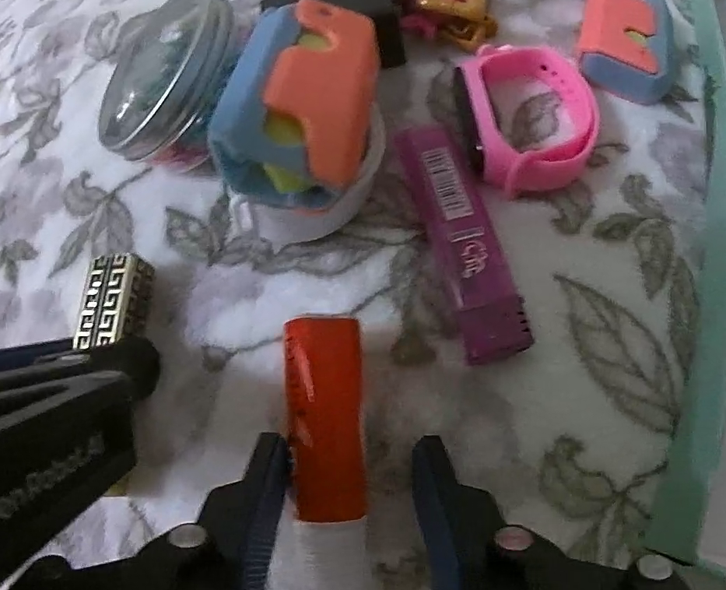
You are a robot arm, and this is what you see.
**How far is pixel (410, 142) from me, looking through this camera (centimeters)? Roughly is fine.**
~15 centimeters

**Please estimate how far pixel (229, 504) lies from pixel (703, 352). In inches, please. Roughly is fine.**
~5 inches

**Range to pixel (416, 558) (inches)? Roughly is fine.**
~5 inches

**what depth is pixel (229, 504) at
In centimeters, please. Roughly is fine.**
~9 centimeters

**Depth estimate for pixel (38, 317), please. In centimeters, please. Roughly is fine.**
~16 centimeters

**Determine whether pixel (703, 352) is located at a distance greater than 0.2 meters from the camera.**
Nope

